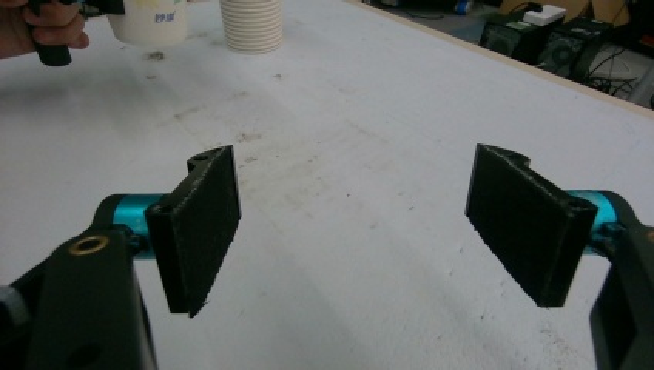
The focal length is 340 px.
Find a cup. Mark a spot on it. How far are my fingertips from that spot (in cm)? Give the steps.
Where the fingertips would meet: at (353, 204), depth ≈ 11.2 cm
Cup: at (150, 26), depth ≈ 24.5 cm
Forward = object depth − fingertip depth = 24.5 − 11.2 = 13.3 cm
Right of the fingertips ≈ -13.9 cm
Down from the fingertips ≈ -12.2 cm
Total distance = √(forward² + right² + down²) = √(13.3² + (-13.9)² + (-12.2)²) = 22.8 cm
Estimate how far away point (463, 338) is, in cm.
16.9
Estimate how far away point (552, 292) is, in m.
0.08
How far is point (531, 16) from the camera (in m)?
1.36
